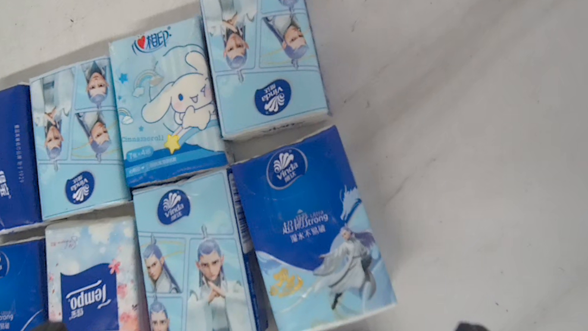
If the blue packet near (257, 22) is to end up where the light-blue packet near (82, 184) is now, must it go right or left in the camera view?
Left

To move the light-blue packet near (82, 184) to the centre of the picture, should it be slid right or left?
Right

Reading the picture as a north-up map, is the light-blue packet near (82, 184) further north than the blue packet near (257, 22)?
No

